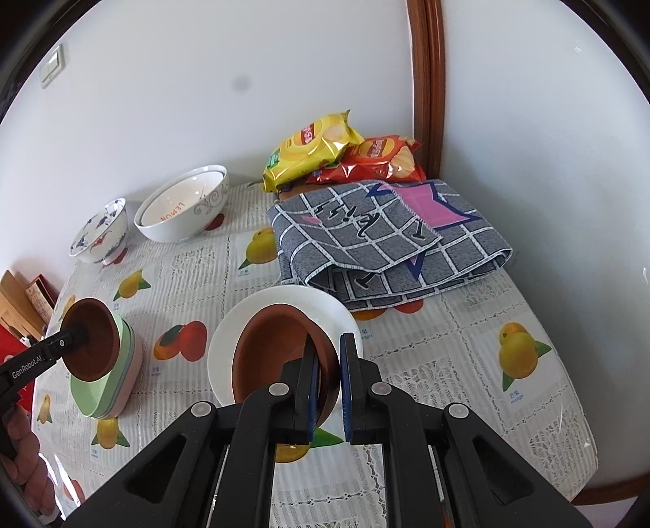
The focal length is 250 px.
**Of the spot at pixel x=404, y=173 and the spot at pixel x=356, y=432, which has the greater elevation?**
spot at pixel x=356, y=432

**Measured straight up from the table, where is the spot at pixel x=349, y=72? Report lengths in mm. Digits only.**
195

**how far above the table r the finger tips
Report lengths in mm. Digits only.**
101

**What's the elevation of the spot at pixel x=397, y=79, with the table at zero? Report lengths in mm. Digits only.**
174

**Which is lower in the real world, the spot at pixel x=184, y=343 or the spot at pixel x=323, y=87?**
spot at pixel x=184, y=343

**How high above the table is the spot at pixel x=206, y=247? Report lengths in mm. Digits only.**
0

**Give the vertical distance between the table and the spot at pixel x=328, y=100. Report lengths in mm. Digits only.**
134

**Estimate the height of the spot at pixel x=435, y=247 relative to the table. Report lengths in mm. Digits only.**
25

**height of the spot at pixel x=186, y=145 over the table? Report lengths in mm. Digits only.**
120

